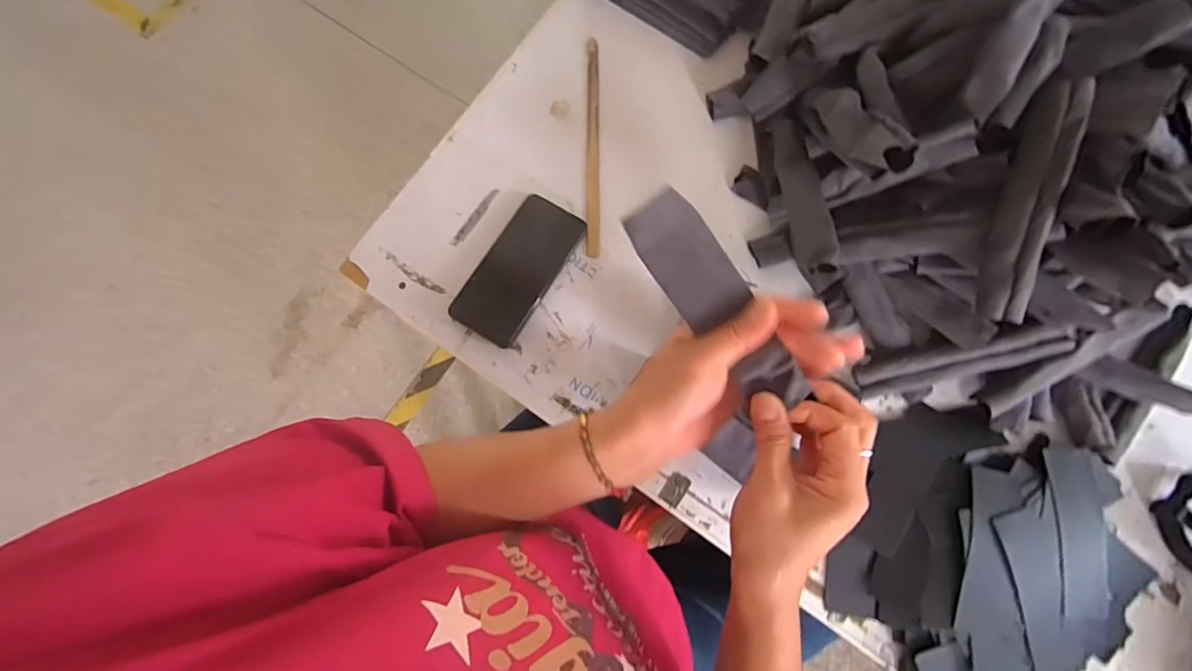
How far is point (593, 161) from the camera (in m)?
0.58
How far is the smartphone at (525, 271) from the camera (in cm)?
55.6
